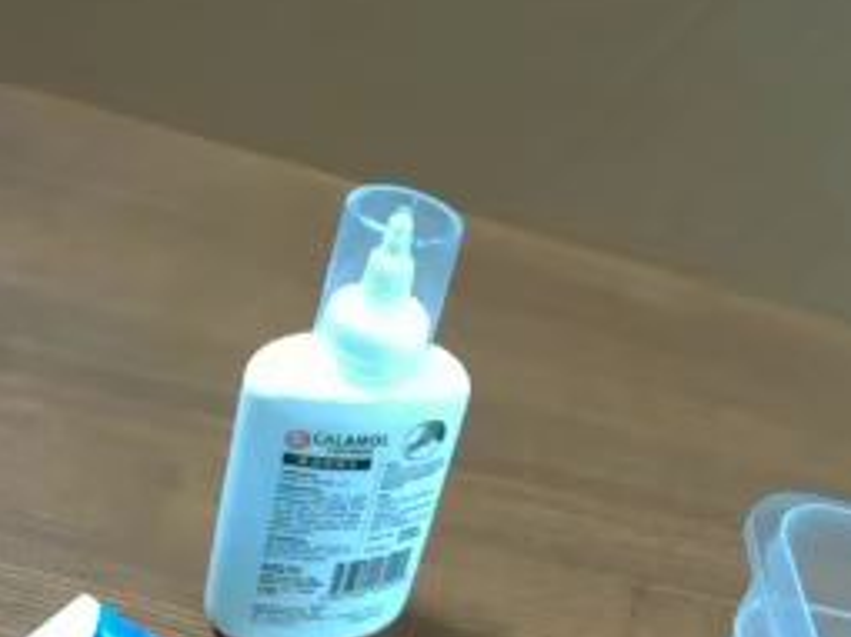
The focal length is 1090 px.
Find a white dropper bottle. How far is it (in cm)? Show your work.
Position in the image: (342, 478)
Edges: (238, 395), (455, 449)
Apparent size = √((455 − 238)² + (449 − 395)²) = 224 px
Actual size ≈ 6.0 cm
Distance = focal length × actual size ÷ apparent size = 1090 × 6.0 ÷ 224 = 29.2 cm
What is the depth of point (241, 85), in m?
0.586
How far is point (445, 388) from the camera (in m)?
0.285
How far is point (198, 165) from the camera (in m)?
0.572
